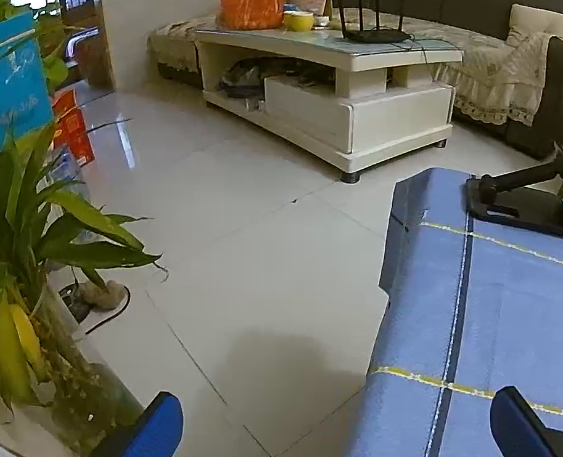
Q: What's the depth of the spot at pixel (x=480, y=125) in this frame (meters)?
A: The depth is 1.591 meters.
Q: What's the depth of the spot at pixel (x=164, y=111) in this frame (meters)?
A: The depth is 2.099 meters.
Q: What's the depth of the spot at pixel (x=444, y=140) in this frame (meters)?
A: The depth is 1.469 meters.
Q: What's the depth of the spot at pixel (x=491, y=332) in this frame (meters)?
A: The depth is 0.220 meters.
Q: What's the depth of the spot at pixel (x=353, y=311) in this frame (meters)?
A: The depth is 0.821 meters.
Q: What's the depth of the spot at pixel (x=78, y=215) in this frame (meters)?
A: The depth is 0.359 meters.
